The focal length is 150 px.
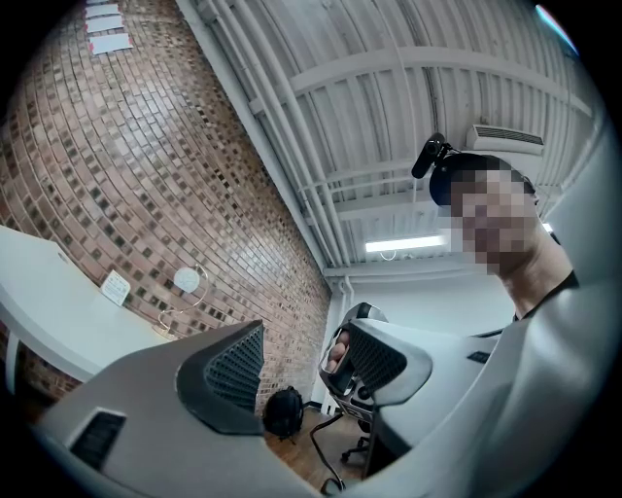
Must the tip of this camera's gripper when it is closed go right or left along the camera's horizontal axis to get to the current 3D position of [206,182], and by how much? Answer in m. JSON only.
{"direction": "left", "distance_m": 0.649}

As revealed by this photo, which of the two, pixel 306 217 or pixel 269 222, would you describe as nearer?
pixel 269 222

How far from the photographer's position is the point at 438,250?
6.441ft

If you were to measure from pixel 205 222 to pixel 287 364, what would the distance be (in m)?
1.950

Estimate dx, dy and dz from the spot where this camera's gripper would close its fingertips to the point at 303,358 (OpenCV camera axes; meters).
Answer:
(-0.054, 1.807, 2.001)

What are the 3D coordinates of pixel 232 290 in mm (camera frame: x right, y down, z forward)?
(-552, 324, 1011)

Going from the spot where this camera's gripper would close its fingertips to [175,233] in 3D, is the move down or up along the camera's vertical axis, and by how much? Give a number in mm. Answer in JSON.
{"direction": "up", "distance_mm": 127}

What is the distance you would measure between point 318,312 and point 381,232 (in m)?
1.814

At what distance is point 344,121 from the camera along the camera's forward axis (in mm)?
1262

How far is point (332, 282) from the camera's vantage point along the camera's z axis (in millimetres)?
3061

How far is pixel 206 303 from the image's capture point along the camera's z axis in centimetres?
81.3

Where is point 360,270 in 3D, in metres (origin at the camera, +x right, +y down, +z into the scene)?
(1.009, 0.448, 2.657)

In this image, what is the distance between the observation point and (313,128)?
1245 millimetres

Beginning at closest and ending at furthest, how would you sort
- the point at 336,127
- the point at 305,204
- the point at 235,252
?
the point at 235,252 < the point at 336,127 < the point at 305,204

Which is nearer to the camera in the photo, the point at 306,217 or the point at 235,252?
the point at 235,252

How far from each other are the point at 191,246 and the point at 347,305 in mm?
2892

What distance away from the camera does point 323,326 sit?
2893 millimetres

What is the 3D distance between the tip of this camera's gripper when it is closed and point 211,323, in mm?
1075

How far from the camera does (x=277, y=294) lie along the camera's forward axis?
59.35 inches

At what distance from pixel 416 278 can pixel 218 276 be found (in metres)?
2.925

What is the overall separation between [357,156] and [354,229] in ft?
3.660

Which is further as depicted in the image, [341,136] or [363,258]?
[363,258]

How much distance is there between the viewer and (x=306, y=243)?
215.8cm

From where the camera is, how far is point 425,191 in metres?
1.466

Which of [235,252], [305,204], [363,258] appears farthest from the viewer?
[363,258]

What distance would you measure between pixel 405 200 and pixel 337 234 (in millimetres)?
1035

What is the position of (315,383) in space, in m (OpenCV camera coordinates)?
(0.191, 2.936, 2.477)
